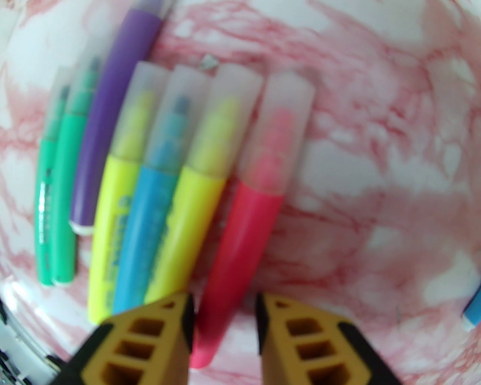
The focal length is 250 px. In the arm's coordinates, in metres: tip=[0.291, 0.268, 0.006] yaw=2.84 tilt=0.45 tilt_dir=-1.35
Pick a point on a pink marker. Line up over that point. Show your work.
Pink marker: at (244, 240)
Going straight down, the gripper lands at: (230, 306)
Offset right in the image ≈ 0.007 m
Offset up in the image ≈ 0.031 m
Image right, in the arm's axes = (cos(yaw), sin(yaw)) = (cos(2.84), sin(2.84)) = (-0.955, 0.297)
Image up, in the arm's axes = (-sin(yaw), cos(yaw)) = (-0.297, -0.955)
Move = offset right · image right + offset up · image up = 0.007 · (-0.955, 0.297) + 0.031 · (-0.297, -0.955) = (-0.016, -0.028) m
New position = tip + move = (0.291, 0.268) + (-0.016, -0.028) = (0.275, 0.240) m
Length of the move = √((-0.016)² + (-0.028)²) = 0.032 m
Lined up before the move (within 0.02 m)? 0.032 ≥ 0.02, so no
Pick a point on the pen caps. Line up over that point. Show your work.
Pen caps: at (176, 113)
Going straight down, the gripper lands at: (230, 306)
Offset right in the image ≈ -0.016 m
Offset up in the image ≈ 0.071 m
Image right, in the arm's axes = (cos(yaw), sin(yaw)) = (cos(2.84), sin(2.84)) = (-0.955, 0.297)
Image up, in the arm's axes = (-sin(yaw), cos(yaw)) = (-0.297, -0.955)
Move = offset right · image right + offset up · image up = -0.016 · (-0.955, 0.297) + 0.071 · (-0.297, -0.955) = (-0.006, -0.073) m
New position = tip + move = (0.291, 0.268) + (-0.006, -0.073) = (0.285, 0.195) m
Length of the move = √((-0.006)² + (-0.073)²) = 0.073 m
Lined up before the move (within 0.02 m)? 0.073 ≥ 0.02, so no
